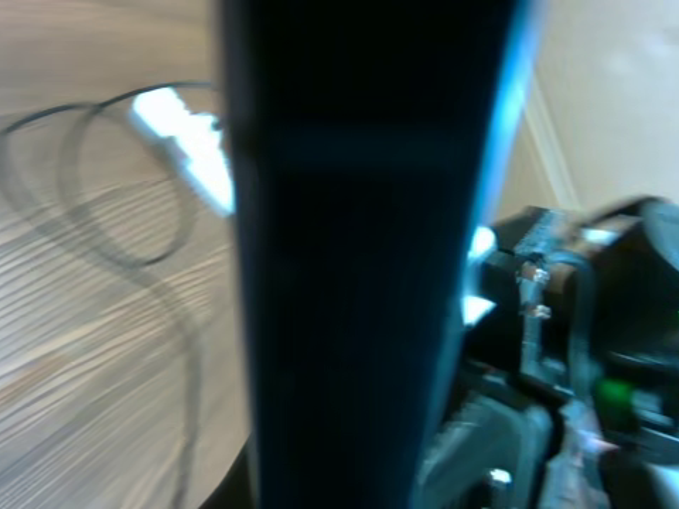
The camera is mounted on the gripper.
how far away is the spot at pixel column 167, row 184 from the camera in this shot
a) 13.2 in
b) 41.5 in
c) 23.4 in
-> c
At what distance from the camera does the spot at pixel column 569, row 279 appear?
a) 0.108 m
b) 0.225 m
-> b
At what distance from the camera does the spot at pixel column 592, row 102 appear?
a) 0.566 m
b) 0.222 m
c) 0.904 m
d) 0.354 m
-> c
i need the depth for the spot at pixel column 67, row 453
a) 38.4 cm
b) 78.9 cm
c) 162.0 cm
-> a
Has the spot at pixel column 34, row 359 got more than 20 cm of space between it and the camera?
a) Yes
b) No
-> a
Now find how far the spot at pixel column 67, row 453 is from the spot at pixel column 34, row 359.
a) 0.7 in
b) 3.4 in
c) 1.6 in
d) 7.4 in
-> b
